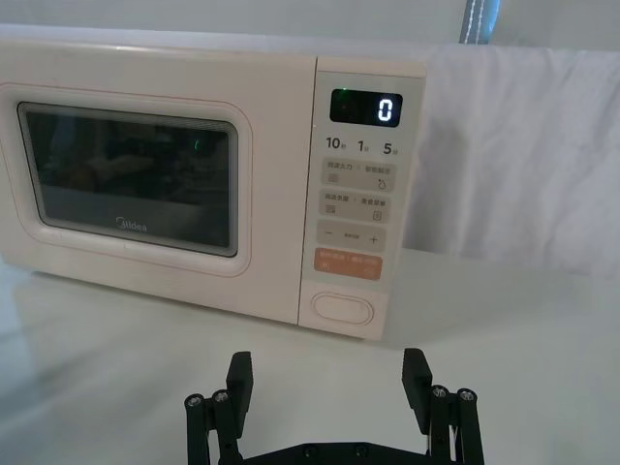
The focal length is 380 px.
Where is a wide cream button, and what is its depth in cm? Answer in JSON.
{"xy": [341, 308], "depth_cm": 35.1}
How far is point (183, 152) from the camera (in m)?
0.337
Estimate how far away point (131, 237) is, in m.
0.386
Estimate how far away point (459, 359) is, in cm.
36.1
